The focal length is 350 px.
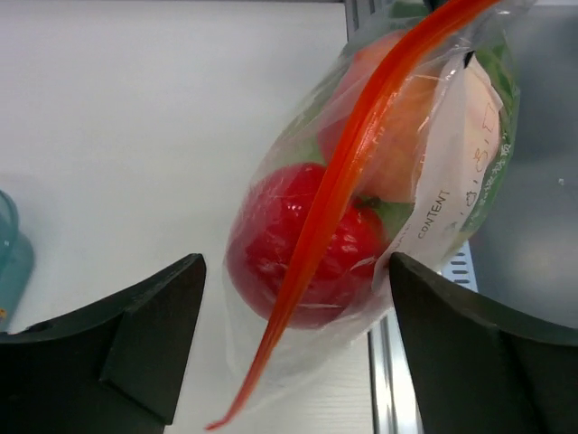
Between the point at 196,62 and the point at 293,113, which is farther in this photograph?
the point at 196,62

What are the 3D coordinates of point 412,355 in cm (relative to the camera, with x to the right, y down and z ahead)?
(4.0, 4.7, 11.8)

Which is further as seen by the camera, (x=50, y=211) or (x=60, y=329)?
(x=50, y=211)

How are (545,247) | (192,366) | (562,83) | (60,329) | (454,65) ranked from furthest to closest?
(562,83)
(545,247)
(192,366)
(454,65)
(60,329)

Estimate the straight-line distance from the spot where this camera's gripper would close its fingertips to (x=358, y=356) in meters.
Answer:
0.275

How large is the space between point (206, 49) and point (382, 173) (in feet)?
1.674

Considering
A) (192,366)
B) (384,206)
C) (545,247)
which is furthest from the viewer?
(545,247)

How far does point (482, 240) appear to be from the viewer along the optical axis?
17.08 inches

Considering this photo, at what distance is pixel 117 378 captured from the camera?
0.079 m

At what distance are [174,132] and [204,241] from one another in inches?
6.69

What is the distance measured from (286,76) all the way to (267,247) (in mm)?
445

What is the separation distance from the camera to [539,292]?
410 millimetres

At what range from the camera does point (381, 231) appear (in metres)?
0.144

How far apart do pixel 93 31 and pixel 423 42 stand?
0.627 meters

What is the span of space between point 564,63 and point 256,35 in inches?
19.31

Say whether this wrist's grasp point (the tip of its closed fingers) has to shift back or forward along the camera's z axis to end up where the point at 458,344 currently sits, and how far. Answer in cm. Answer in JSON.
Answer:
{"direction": "back", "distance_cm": 6.5}

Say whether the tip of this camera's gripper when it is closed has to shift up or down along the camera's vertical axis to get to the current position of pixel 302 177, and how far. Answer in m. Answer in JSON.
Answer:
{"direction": "up", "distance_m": 0.037}

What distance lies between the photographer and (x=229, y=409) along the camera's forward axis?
35.5cm

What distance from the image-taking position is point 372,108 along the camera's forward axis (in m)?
0.123

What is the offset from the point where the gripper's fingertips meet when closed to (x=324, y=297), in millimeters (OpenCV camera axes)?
(13, 16, 5)

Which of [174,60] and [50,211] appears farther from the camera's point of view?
[174,60]

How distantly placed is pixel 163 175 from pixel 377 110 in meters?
0.395

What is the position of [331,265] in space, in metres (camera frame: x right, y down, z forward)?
(0.016, 0.020, 0.145)

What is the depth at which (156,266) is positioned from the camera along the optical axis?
415mm

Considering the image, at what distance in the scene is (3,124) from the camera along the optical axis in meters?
0.490

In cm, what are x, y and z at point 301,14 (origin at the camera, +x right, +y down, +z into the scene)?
(1.3, -34.0, 58.7)

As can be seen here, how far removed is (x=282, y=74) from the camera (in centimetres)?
53.5
